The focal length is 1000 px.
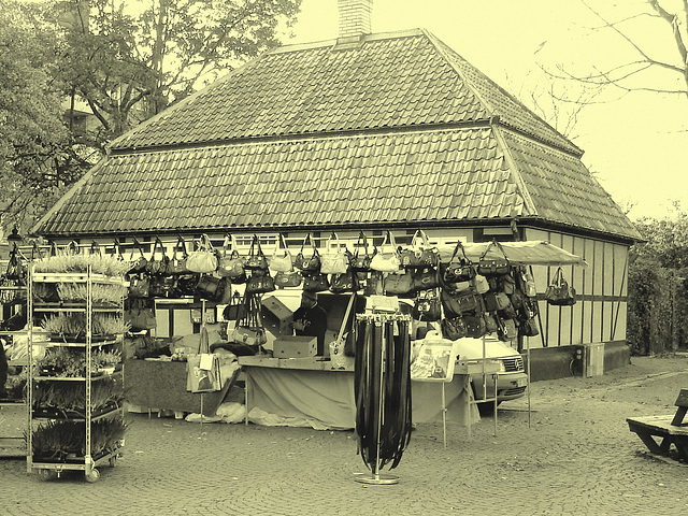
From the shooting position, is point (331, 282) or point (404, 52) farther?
point (404, 52)

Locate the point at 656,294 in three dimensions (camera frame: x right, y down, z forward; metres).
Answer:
(9.24, 1.07, 29.62)

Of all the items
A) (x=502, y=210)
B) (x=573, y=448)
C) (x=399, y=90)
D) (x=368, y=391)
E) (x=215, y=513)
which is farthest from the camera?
(x=399, y=90)

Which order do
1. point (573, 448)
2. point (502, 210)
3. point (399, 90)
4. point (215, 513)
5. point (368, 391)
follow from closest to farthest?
point (215, 513), point (368, 391), point (573, 448), point (502, 210), point (399, 90)

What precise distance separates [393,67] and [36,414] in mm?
16155

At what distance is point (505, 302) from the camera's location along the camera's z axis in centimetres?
1255

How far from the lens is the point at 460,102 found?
21719 millimetres

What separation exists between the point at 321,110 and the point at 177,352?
1025cm

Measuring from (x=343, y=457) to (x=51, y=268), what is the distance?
3.85m

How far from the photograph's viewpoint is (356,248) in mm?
13305

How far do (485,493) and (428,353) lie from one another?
2.99m

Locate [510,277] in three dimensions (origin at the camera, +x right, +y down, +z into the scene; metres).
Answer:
(2.09, 0.25, 12.61)

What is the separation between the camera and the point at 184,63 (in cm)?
3269

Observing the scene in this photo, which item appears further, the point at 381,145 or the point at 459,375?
the point at 381,145

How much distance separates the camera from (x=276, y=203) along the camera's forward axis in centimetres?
2164

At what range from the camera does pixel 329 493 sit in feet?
30.1

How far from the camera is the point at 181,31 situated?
106 ft

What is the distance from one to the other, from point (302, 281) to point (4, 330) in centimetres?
394

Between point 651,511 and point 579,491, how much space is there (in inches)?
35.7

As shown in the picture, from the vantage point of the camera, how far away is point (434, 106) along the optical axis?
2194 cm

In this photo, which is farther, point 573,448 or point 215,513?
point 573,448

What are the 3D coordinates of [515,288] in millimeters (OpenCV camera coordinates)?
(2199, 393, 12836)

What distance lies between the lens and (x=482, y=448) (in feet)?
39.3
